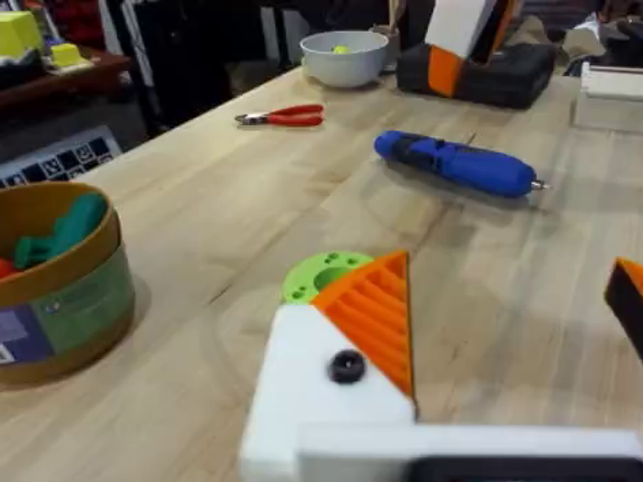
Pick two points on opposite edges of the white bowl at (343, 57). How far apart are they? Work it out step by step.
Real size ≈ 14.0 cm
Edges: (303, 59), (386, 59)
Apparent size = 386 - 303 = 83 px
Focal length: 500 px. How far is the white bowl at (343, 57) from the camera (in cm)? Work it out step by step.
Distance = focal length · real size / apparent size = 500 · 14.0 / 83 = 84.3 cm
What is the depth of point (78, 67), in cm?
139.0
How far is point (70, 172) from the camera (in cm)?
150.3
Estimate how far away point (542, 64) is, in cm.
79.9
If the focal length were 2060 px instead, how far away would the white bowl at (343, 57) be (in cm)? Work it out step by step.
Distance = focal length · real size / apparent size = 2060 · 14.0 / 83 = 347.5 cm
